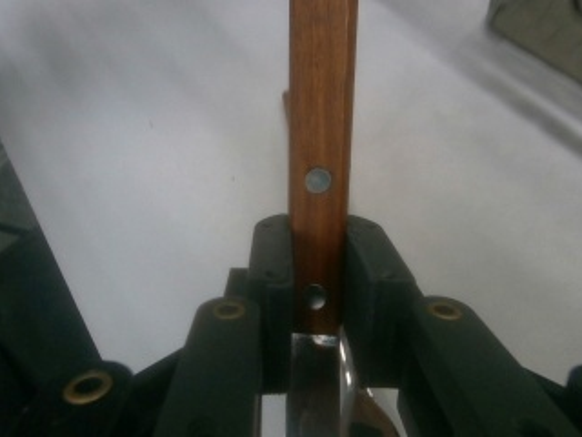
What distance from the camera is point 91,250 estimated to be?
199mm

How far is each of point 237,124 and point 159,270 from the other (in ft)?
0.270

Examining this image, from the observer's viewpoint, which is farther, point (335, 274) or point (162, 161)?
point (162, 161)

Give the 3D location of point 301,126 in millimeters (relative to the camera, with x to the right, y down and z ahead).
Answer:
(2, -18, 79)

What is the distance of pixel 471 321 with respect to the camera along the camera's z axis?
0.067 meters

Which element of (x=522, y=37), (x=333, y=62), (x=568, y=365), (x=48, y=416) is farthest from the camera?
(x=522, y=37)

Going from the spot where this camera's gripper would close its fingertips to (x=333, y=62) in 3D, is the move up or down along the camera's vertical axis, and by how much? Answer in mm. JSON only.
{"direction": "up", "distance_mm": 36}

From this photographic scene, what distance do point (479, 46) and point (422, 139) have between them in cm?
5.3

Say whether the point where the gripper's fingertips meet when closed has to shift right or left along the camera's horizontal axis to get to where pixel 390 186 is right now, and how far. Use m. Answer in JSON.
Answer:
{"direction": "right", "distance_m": 0.038}

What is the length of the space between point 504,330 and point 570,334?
0.069 ft

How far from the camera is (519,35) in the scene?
17.1cm

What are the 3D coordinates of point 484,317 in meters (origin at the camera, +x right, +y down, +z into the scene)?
(0.072, 0.037, 0.150)

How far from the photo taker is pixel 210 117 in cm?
20.7

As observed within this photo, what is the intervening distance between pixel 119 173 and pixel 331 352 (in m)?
0.166

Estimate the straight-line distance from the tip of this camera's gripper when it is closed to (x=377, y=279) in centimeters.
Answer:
4.5

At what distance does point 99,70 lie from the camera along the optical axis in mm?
238

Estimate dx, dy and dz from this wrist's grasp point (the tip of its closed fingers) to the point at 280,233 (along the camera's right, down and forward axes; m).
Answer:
(-0.008, -0.003, -0.024)

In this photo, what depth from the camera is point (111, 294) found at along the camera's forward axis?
189mm

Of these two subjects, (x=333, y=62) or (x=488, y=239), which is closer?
(x=333, y=62)

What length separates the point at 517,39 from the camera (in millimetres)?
173

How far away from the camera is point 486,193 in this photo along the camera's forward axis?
0.535ft

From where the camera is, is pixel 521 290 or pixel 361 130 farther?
pixel 361 130

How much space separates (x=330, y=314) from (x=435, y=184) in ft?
0.333

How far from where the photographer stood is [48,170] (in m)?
0.223

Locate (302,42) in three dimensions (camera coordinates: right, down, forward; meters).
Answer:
(0.002, -0.034, 0.076)

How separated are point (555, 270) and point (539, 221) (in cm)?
1.9

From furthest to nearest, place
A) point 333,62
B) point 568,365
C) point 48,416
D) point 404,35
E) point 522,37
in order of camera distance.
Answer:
point 404,35 > point 522,37 > point 568,365 > point 333,62 > point 48,416
